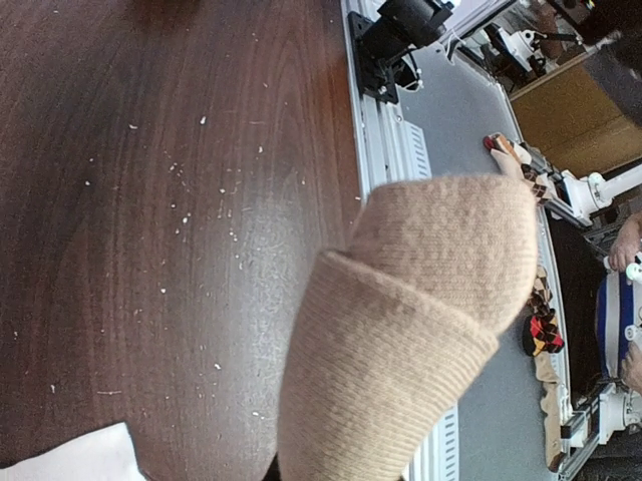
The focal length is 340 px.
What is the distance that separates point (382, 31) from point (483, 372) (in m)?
0.500

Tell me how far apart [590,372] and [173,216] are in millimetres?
1062

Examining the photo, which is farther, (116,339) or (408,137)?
(408,137)

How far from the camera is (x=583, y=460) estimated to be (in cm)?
53.2

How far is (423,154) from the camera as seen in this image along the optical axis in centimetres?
46.3

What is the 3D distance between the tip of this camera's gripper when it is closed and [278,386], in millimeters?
190

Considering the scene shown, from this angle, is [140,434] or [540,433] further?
[540,433]

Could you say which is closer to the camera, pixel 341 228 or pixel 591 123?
pixel 341 228

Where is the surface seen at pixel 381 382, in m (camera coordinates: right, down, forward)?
(0.008, 0.020, 0.049)

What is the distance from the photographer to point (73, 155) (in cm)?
21.7

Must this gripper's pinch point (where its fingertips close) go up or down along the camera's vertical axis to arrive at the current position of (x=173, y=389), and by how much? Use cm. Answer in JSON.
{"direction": "down", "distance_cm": 5.1}

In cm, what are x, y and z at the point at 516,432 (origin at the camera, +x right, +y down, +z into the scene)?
(29.8, 29.0, 43.2)

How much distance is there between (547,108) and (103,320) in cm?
316.6

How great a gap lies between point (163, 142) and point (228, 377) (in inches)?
8.22

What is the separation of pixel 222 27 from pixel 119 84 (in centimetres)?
15.5

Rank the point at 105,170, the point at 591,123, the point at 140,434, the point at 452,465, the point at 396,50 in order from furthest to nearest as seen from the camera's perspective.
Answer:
1. the point at 591,123
2. the point at 396,50
3. the point at 452,465
4. the point at 105,170
5. the point at 140,434

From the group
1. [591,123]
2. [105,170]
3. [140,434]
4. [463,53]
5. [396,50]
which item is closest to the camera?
[140,434]

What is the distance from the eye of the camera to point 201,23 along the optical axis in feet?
1.043

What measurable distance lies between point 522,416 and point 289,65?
0.625 m

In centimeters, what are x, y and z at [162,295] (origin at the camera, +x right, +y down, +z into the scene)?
(-12.9, 3.4, 23.6)

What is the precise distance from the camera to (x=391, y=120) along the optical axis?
446 mm

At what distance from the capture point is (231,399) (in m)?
0.243

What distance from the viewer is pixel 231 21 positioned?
34.3 cm

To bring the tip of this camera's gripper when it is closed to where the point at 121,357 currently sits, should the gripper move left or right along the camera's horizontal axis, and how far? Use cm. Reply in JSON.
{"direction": "left", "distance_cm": 15.3}

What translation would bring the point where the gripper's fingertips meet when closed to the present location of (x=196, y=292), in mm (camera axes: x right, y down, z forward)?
(-107, -21, 159)

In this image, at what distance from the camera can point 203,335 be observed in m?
0.246

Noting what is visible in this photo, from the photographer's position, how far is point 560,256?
0.715 m
